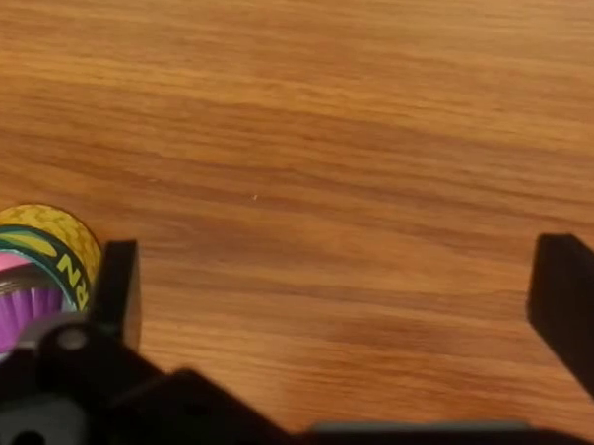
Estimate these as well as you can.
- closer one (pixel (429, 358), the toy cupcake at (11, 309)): the toy cupcake at (11, 309)
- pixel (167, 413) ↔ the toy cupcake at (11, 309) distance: 22.1cm
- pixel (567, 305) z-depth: 15.4cm
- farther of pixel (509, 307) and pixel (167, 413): pixel (509, 307)
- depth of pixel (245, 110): 31.4cm
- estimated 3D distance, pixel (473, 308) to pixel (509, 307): 1.6cm
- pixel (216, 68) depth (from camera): 30.7cm
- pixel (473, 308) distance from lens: 35.0cm
